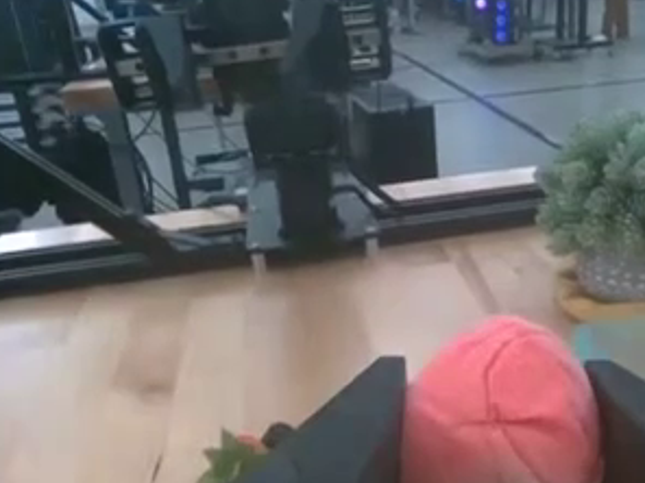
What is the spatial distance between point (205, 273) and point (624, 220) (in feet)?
1.288

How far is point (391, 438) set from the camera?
0.083 metres

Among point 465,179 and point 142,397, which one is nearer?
point 142,397

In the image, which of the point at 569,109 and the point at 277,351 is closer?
the point at 277,351

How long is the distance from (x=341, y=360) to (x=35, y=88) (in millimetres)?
1724

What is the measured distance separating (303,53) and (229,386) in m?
0.232

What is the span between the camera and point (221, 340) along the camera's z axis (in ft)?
1.844

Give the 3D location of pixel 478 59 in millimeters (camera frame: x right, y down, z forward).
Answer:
(1176, -1359, 5228)

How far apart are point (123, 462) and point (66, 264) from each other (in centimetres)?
30.9

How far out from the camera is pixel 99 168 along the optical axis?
6.768ft

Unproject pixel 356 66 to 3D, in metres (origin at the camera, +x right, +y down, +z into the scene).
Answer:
(0.025, -0.118, 0.484)

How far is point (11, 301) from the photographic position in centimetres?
68.0

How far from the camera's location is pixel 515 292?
579 mm

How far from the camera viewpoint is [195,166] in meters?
3.325

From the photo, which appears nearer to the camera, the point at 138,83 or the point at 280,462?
the point at 280,462

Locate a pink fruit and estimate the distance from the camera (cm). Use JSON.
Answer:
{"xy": [497, 434], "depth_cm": 8.5}

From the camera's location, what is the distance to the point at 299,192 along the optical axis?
2.242 feet

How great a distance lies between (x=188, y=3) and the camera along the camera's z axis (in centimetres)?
48.8
